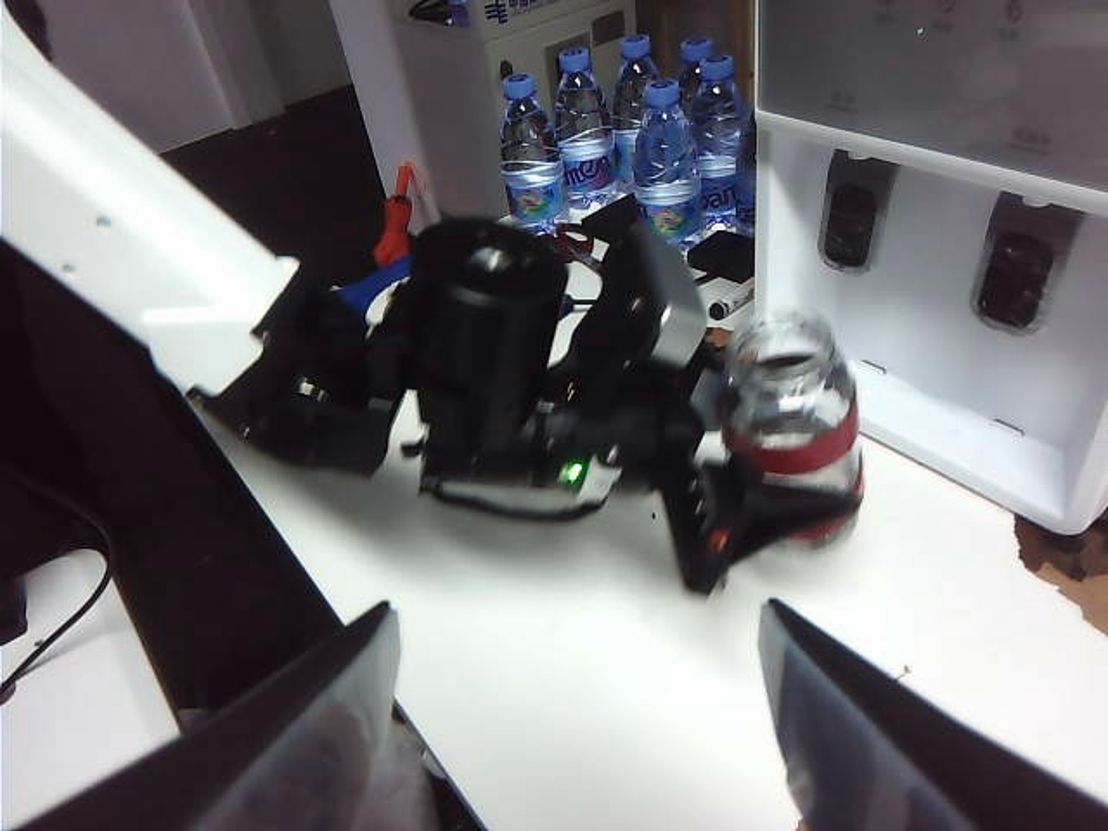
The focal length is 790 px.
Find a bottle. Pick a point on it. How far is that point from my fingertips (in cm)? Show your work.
Where the fingertips would meet: at (490, 719), depth ≈ 9.6 cm
Bottle: at (532, 172), depth ≈ 81.7 cm
Forward = object depth - fingertip depth = 81.7 - 9.6 = 72.1 cm
Right of the fingertips ≈ -2.4 cm
Down from the fingertips ≈ -28.7 cm
Straight-line distance = sqrt(forward^2 + right^2 + down^2) = sqrt(72.1^2 + (-2.4)^2 + (-28.7)^2) = 77.6 cm
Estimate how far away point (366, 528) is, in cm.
56.8
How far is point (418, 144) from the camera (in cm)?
209.0
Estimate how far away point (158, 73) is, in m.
3.007
